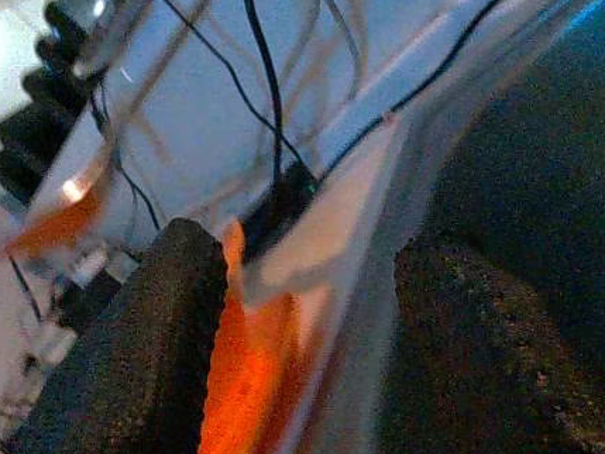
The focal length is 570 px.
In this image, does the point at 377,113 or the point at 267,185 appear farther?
the point at 267,185

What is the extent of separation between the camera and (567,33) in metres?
0.335

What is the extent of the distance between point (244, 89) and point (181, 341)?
0.482 meters

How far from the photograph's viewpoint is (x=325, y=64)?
0.498 meters

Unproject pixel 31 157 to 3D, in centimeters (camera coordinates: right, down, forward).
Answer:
(-37.4, -9.7, 75.3)

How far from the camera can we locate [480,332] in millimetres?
76

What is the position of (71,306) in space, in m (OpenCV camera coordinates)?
(-0.286, 0.098, 0.682)

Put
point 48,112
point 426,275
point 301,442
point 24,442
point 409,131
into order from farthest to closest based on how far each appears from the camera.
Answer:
point 48,112
point 409,131
point 301,442
point 426,275
point 24,442

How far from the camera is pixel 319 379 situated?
0.878ft

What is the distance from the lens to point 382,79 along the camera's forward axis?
0.486m

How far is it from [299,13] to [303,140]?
0.128 meters

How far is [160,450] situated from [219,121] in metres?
0.523

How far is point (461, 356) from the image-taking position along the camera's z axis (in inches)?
3.12

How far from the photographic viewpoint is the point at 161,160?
2.063 ft

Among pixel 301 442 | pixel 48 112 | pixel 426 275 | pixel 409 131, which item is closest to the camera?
pixel 426 275

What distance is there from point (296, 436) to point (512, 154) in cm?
21.9

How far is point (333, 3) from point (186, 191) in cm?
28.7

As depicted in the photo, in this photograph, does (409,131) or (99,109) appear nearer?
(409,131)

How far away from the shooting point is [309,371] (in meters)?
0.278

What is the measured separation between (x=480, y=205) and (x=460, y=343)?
0.276m

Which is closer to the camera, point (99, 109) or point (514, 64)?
point (514, 64)

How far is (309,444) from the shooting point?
0.233 m

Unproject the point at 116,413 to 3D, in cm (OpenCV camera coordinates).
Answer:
(-2.0, 2.0, 6.1)
